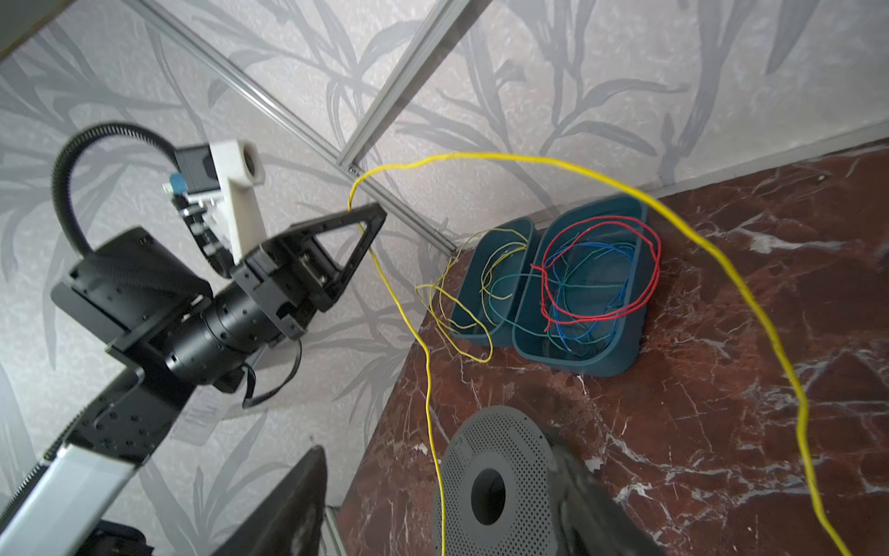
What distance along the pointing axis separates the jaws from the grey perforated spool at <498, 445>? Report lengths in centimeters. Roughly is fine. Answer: 20 cm
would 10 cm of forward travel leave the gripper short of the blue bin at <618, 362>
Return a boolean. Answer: True
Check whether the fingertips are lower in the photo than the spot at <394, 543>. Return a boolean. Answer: False
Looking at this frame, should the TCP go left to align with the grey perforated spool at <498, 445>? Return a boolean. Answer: False
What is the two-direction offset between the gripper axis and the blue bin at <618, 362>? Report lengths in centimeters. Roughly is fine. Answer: Right: 22 cm; down: 16 cm
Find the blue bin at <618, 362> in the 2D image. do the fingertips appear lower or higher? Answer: Lower
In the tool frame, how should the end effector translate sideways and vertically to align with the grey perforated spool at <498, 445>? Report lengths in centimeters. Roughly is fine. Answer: Right: 9 cm; down: 27 cm
